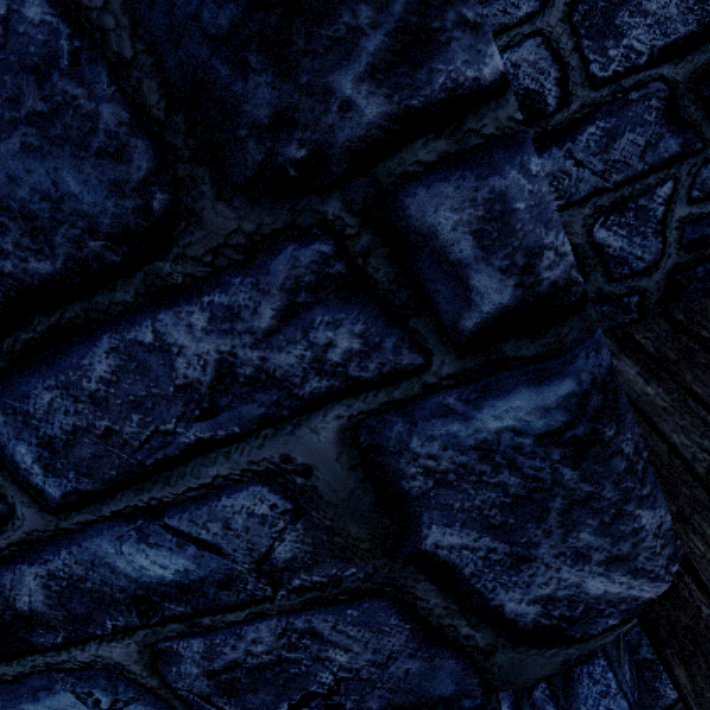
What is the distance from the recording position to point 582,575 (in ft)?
4.79

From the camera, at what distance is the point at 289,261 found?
1.08 metres

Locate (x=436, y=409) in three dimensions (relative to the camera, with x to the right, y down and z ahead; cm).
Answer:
(17, 11, 124)

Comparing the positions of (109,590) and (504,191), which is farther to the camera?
(109,590)

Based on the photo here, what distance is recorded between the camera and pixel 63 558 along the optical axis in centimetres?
145

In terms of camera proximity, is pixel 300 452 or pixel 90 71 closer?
pixel 90 71

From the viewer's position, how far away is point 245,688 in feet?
5.50

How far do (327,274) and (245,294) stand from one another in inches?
6.9

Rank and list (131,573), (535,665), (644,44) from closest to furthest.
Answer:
(131,573)
(535,665)
(644,44)

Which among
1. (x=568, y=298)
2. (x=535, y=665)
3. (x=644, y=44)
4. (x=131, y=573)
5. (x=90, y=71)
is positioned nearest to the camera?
(x=90, y=71)

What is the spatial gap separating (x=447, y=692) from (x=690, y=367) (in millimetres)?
1541

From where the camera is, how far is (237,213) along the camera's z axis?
1.03 meters

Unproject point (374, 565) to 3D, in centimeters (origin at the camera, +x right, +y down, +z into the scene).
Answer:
(4, 52, 145)

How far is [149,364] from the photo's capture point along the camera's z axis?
1.18 meters

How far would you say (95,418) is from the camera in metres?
1.25

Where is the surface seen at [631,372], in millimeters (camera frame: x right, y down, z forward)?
(1131, 54, 2459)

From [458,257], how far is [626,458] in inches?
25.4

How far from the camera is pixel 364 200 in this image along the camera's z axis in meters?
1.02

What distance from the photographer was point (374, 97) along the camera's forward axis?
0.94m

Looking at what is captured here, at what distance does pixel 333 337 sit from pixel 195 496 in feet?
1.83

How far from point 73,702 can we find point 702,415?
2310 millimetres

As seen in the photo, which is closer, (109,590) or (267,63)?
(267,63)

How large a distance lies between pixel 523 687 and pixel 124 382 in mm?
1360
